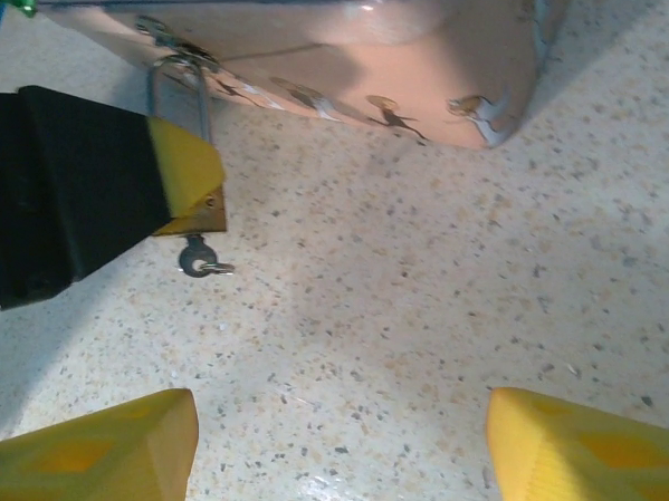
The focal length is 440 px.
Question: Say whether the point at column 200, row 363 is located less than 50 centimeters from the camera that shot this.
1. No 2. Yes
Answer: 2

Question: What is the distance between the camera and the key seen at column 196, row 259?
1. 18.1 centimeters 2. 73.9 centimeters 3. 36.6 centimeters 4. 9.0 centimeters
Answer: 1

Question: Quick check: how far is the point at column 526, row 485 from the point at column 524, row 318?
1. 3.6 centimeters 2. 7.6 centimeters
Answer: 2

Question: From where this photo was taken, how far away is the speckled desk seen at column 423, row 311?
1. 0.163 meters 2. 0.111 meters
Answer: 1

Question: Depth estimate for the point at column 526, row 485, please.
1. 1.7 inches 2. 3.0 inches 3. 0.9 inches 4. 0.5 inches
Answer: 2

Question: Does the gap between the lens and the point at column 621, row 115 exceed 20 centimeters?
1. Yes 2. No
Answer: 2

